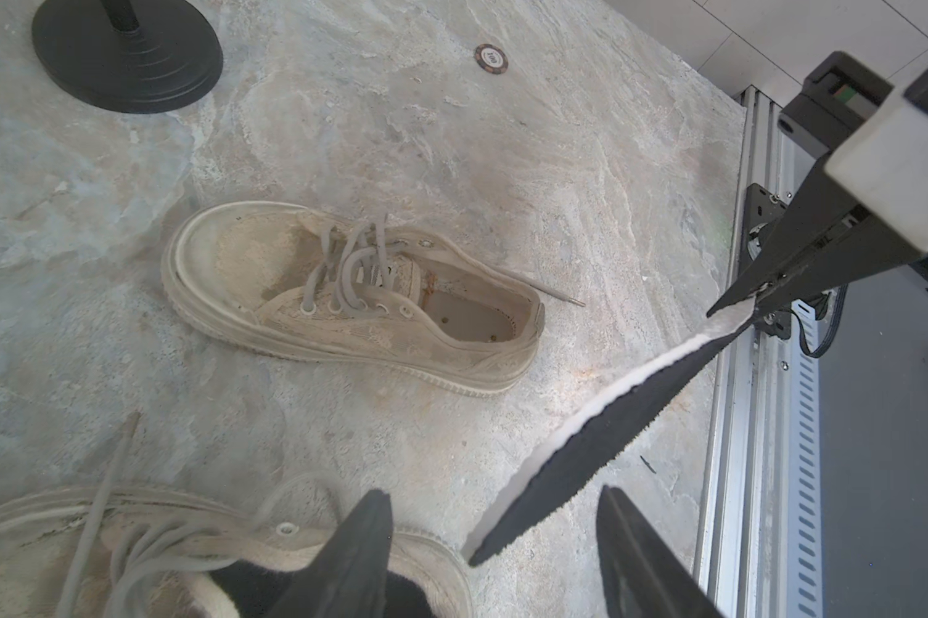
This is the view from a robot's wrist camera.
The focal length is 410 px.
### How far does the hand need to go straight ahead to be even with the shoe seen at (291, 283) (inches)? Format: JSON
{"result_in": 6.6}

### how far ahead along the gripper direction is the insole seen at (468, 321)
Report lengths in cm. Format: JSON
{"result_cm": 19.3}

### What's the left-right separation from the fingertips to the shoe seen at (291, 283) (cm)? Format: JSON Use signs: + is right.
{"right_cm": -13.1}

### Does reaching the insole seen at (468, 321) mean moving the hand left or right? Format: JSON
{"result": "left"}

